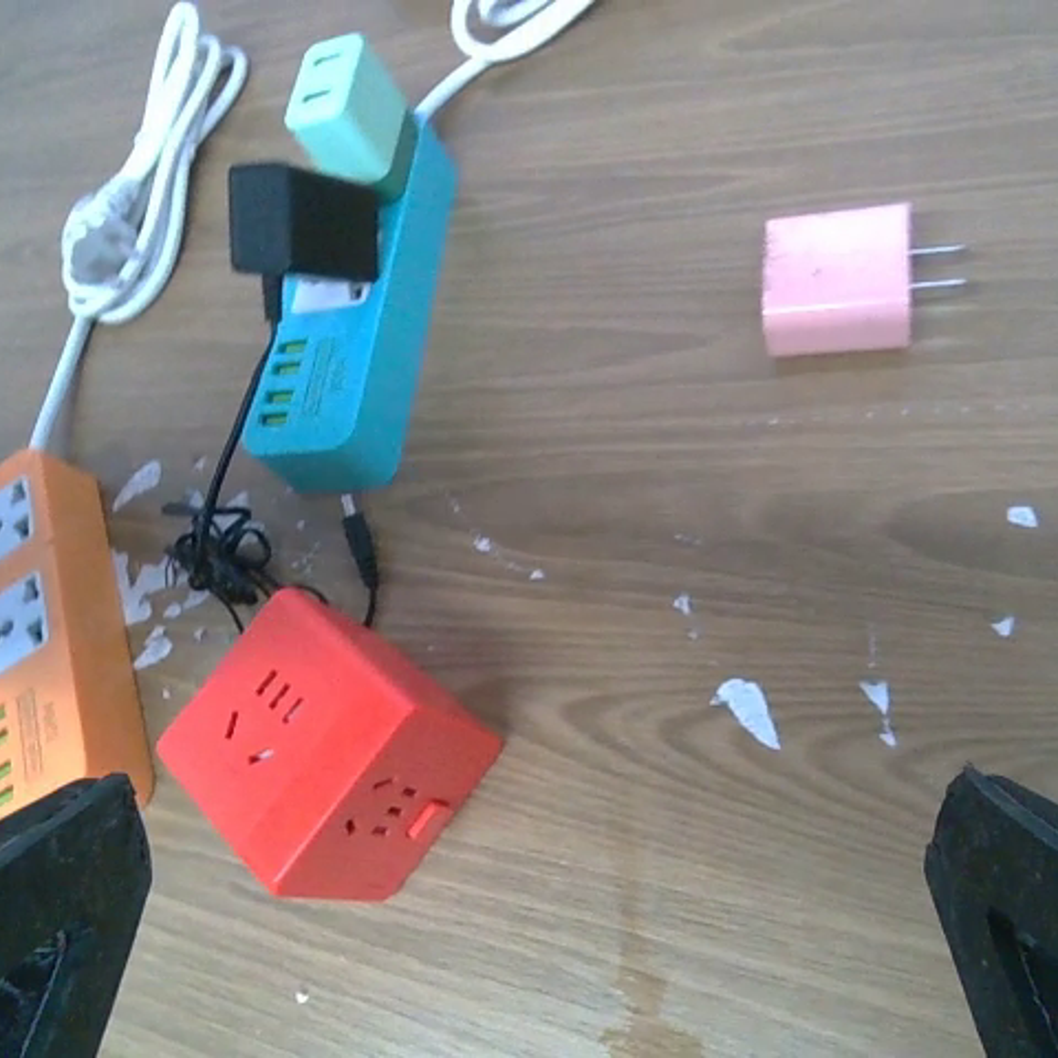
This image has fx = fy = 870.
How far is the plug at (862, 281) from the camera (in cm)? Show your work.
Real size ≈ 4.2 cm
Endpoints: (858, 210), (866, 349)
Apparent size = √((866 - 858)² + (349 - 210)²) = 139 px
Distance from the camera = focal length · real size / apparent size = 870 · 4.2 / 139 = 26.3 cm
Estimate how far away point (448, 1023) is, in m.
0.24
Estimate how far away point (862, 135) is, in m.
0.30
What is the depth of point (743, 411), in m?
0.28
